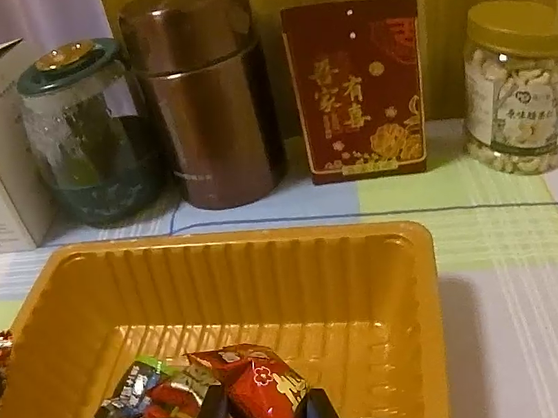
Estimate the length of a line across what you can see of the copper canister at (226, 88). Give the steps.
Physical size: about 9.9 cm
Opposite edges: (153, 108), (267, 78)
Size in the image = sqrt((267 - 153)^2 + (108 - 78)^2) = 118 px
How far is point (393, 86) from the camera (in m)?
0.39
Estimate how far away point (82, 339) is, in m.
0.36
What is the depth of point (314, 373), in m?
0.32
